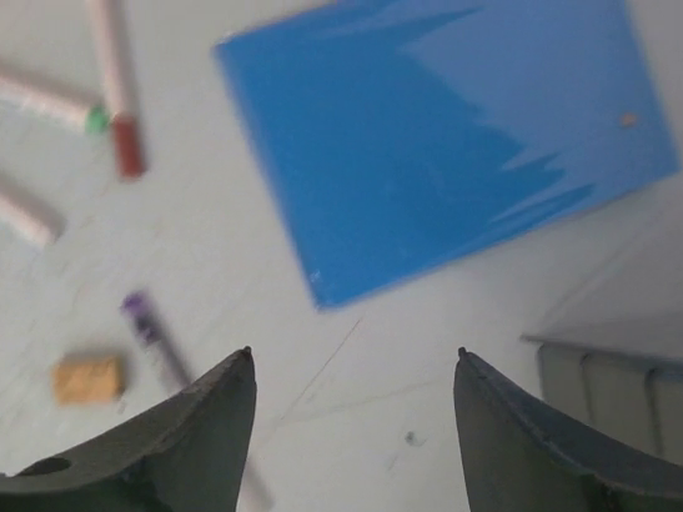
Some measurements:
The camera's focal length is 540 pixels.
The side offset from the fingertips to the stiff blue plastic folder at (455, 118) works out to 57 mm right.
Along the gripper's pointing direction, the stiff blue plastic folder at (455, 118) lies ahead of the fingertips by 193 mm.
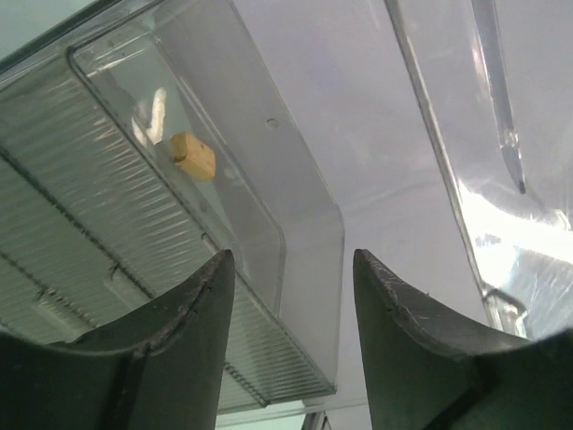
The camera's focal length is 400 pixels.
The side offset from the fingertips to the small tan block at (195, 157) works out to 67 mm left.
Along the gripper's pointing direction, the small tan block at (195, 157) lies ahead of the fingertips by 114 mm.
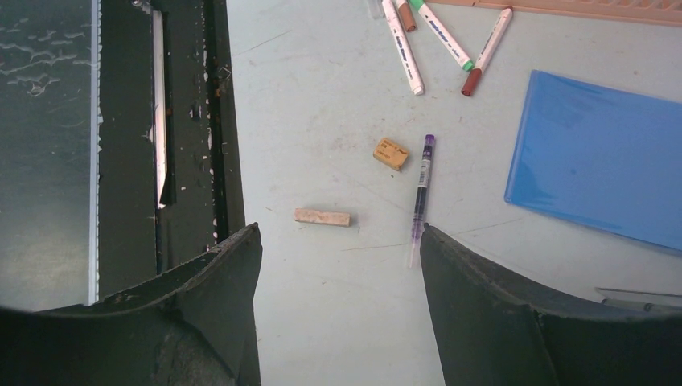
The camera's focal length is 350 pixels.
The side offset from the fingertips to the purple pen at (429, 141) works out to 93 mm right.
Along the gripper's pointing direction, the stiff blue plastic folder at (595, 173) lies ahead of the fingertips by 162 mm.
